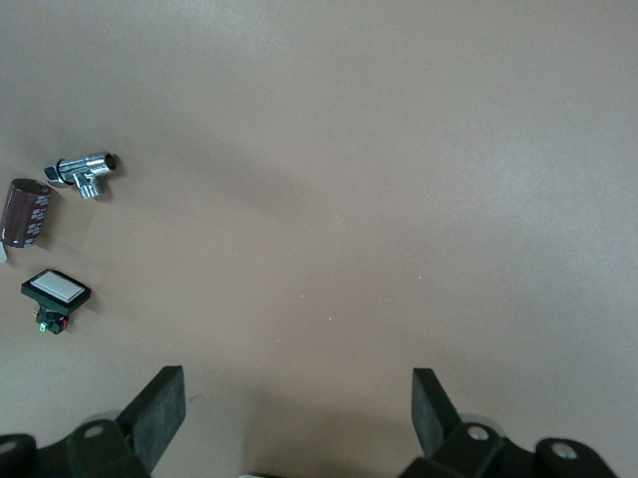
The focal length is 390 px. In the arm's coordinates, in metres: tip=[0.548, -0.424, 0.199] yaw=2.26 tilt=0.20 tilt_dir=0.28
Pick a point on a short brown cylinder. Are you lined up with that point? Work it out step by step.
Short brown cylinder: pixel (30, 194)
Spot straight below the gripper: (328, 250)
Error right in the image ~ -0.268 m
Error up in the image ~ 0.059 m
Image right, in the arm's axes = (cos(yaw), sin(yaw)) = (cos(2.26), sin(2.26)) = (-0.636, 0.772)
Image up, in the arm's axes = (-sin(yaw), cos(yaw)) = (-0.772, -0.636)
Move = error right * image right + error up * image up = -0.268 * (-0.636, 0.772) + 0.059 * (-0.772, -0.636) = (0.125, -0.244) m
New position = tip + move = (0.548, -0.424) + (0.125, -0.244) = (0.673, -0.668) m
Length of the move = sqrt(0.125**2 + (-0.244)**2) = 0.274 m
Lined up (within 0.02 m)? 0.274 >= 0.02, so no
